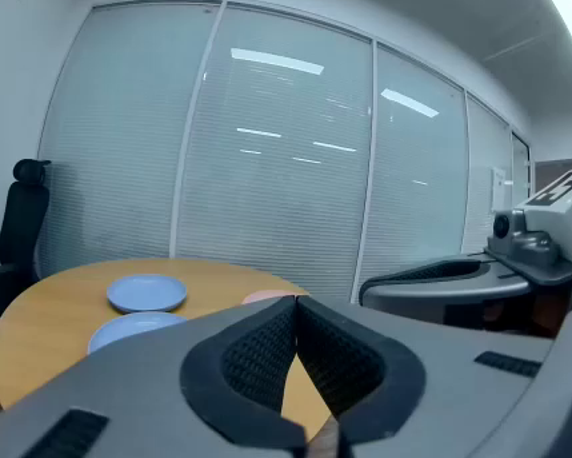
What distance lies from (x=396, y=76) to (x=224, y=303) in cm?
196.3

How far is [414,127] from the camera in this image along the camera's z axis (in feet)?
4.393

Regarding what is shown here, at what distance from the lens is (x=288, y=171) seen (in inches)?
46.55

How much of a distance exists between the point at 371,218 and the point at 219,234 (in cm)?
101.7

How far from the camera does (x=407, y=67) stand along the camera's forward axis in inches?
49.30

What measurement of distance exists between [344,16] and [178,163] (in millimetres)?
1759

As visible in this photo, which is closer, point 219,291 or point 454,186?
point 219,291

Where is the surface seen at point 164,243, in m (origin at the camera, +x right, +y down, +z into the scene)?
(-0.703, 0.099, 1.089)

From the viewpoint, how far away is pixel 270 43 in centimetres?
102.0

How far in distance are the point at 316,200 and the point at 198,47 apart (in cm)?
128.1

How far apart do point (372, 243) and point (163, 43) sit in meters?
2.010

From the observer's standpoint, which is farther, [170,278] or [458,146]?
[458,146]

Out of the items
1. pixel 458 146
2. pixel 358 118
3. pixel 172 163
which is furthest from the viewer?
pixel 458 146

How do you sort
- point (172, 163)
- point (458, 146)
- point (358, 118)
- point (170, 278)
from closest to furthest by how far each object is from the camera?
point (170, 278) < point (172, 163) < point (358, 118) < point (458, 146)

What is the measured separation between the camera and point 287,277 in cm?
127.8

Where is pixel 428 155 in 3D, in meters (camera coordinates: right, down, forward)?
(1.214, -0.593, 1.406)

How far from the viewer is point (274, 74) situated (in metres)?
1.065

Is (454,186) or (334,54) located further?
(454,186)

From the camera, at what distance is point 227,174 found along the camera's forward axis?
3.640 ft

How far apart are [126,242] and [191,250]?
413 millimetres

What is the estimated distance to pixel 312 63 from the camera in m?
1.100

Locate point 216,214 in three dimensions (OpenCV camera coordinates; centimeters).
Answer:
(-39.9, -7.9, 112.9)

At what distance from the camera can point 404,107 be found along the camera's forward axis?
51.07 inches
